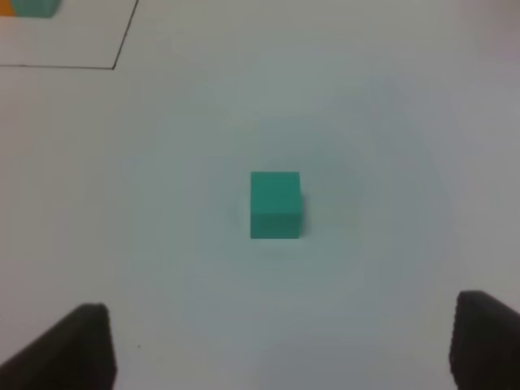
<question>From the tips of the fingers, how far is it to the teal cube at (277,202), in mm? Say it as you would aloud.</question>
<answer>two hundred sixty-eight millimetres</answer>
